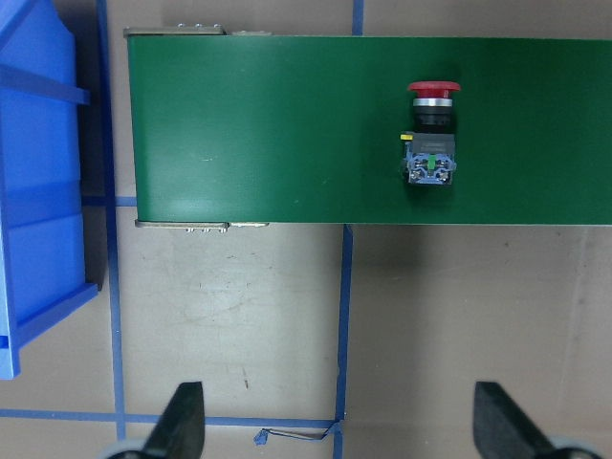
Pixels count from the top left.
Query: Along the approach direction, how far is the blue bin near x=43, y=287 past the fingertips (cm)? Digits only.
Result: 21.7
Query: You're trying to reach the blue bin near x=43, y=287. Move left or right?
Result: left
